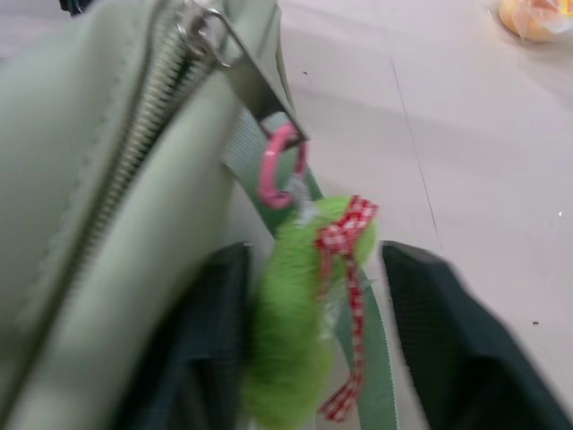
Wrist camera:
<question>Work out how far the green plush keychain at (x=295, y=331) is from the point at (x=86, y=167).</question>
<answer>6 centimetres</answer>
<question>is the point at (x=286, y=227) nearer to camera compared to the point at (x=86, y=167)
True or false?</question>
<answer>false</answer>
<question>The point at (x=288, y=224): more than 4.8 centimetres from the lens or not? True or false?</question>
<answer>true</answer>
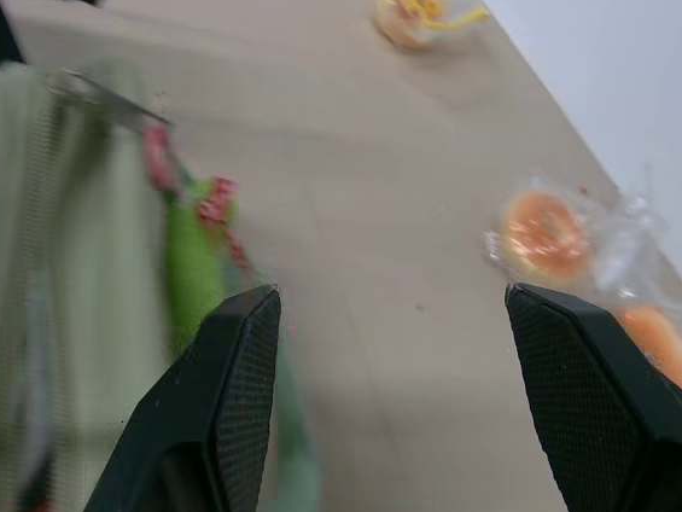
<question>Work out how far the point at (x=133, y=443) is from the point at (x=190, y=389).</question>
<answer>1 centimetre</answer>
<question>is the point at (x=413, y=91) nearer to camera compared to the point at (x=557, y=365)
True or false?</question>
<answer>false</answer>
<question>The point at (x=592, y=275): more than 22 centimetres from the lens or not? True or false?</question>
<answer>true</answer>
